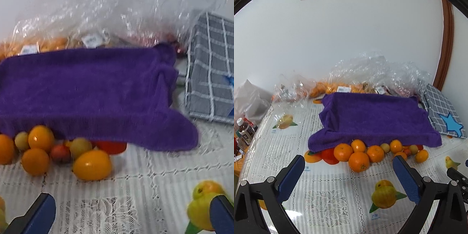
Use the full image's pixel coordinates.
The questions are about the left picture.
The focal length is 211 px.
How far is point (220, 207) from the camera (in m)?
0.094
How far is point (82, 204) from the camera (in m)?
0.204
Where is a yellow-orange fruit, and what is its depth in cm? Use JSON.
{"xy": [91, 165], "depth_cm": 21.2}
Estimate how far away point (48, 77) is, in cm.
37.1
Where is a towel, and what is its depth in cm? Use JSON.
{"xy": [73, 91], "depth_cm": 33.5}
